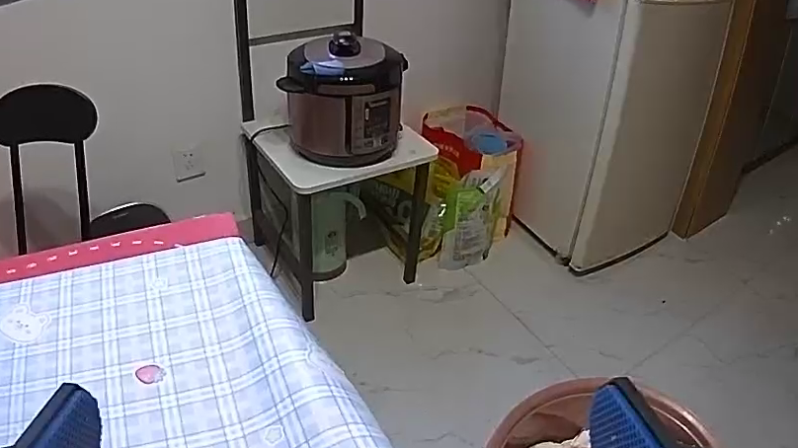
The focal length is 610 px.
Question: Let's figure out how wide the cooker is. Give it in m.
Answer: 0.26

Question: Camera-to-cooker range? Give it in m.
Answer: 1.30

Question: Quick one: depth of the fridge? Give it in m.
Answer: 1.42

